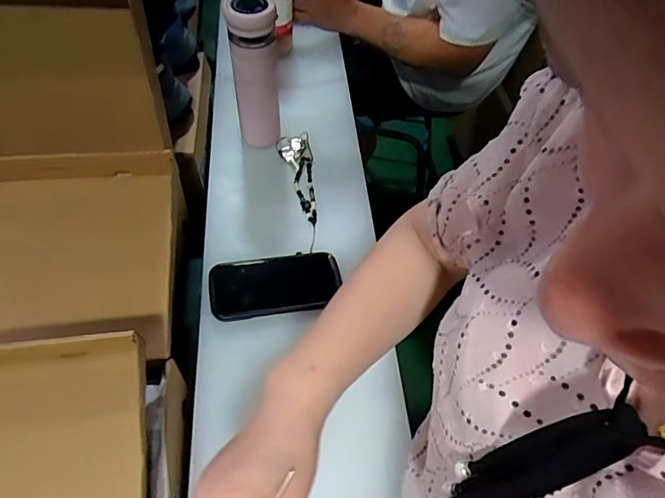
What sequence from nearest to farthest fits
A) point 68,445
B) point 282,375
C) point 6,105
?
1. point 282,375
2. point 68,445
3. point 6,105

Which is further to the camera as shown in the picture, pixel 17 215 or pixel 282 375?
pixel 17 215

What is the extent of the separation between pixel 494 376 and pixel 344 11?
972mm

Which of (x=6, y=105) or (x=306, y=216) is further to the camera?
(x=306, y=216)

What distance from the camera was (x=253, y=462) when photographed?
0.313 m

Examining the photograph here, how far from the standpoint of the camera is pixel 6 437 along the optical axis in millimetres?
429

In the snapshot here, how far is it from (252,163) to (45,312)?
0.382 metres

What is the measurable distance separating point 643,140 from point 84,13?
52.4cm

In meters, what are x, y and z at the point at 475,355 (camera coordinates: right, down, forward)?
(0.081, 0.061, 0.285)

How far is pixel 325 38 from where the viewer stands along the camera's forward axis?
1.013 m

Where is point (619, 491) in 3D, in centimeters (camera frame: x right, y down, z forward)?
(11.7, 9.9, 20.5)

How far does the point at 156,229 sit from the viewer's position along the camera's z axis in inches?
27.72

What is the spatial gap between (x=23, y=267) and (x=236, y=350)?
0.341 meters

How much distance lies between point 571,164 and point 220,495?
0.277m

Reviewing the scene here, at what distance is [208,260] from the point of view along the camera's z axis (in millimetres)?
647

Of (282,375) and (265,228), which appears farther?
(265,228)

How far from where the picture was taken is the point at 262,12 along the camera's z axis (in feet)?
2.080

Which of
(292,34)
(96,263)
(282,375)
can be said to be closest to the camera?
(282,375)

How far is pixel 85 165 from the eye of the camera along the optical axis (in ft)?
1.910

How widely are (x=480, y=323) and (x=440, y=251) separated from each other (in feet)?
0.392

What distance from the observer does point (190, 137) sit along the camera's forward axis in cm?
70.4

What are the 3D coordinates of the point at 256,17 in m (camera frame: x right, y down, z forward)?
(-0.098, -0.298, 0.634)

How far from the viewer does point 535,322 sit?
264 millimetres
